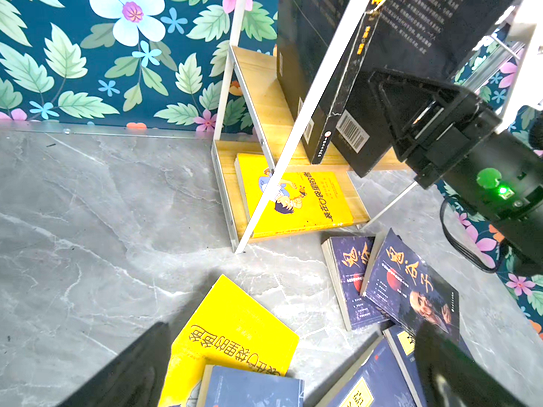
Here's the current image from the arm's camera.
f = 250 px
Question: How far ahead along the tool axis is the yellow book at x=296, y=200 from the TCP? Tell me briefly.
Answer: Approximately 13.2 in.

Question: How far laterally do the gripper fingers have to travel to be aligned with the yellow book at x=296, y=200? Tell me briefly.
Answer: Close to 0.3 in right.

